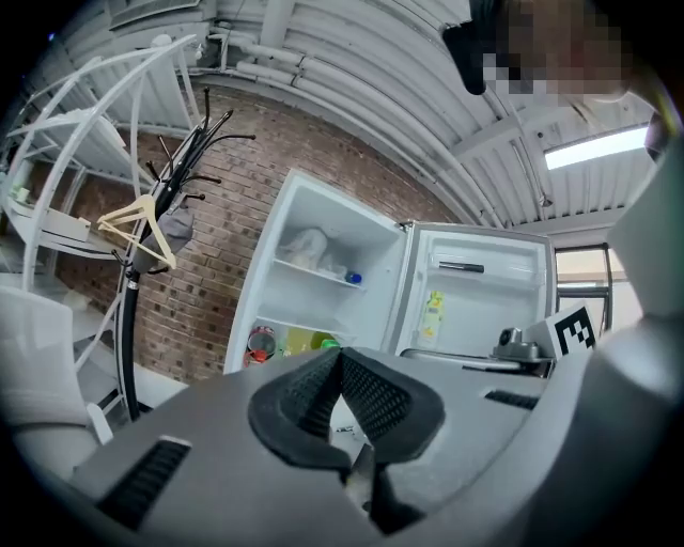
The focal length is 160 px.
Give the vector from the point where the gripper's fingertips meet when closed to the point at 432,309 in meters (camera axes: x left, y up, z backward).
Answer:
(-0.239, -0.050, -0.297)

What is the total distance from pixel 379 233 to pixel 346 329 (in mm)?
471

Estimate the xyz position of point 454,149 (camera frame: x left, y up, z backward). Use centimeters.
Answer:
(-113.4, 124.9, -120.4)

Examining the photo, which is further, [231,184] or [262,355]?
[231,184]

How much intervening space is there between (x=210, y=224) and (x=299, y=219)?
0.604 m

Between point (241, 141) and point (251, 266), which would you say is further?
point (241, 141)

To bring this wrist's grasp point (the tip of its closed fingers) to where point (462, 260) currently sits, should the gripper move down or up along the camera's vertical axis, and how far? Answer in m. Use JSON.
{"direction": "up", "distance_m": 0.091}

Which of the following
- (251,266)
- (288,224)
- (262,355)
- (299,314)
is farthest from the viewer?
(299,314)

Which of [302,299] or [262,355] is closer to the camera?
[262,355]

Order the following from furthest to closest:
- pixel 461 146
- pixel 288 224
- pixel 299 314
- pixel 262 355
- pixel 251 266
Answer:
pixel 461 146
pixel 299 314
pixel 288 224
pixel 262 355
pixel 251 266

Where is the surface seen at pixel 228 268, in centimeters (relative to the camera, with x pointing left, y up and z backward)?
(65.5, 1.9, -81.2)

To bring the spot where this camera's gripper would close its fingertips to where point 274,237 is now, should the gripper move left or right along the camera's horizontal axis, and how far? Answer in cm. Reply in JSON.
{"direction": "left", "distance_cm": 19.6}

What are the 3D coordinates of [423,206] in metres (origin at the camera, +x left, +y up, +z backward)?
(-0.862, 0.697, -1.549)

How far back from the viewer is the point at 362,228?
628mm

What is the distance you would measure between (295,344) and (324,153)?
1.330m

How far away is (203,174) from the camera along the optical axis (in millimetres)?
745

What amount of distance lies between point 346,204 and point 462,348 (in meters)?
0.566

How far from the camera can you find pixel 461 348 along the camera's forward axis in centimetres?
37.1

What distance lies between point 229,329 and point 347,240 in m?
0.837

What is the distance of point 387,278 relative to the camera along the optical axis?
614 millimetres

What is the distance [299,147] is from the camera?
1020 millimetres

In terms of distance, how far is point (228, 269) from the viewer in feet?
2.665

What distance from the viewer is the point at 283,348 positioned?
23.30 inches

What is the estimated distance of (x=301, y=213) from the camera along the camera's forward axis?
0.612 metres

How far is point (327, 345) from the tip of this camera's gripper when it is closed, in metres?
0.629

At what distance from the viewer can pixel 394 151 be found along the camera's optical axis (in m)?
1.241

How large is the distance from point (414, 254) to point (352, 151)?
121.8cm
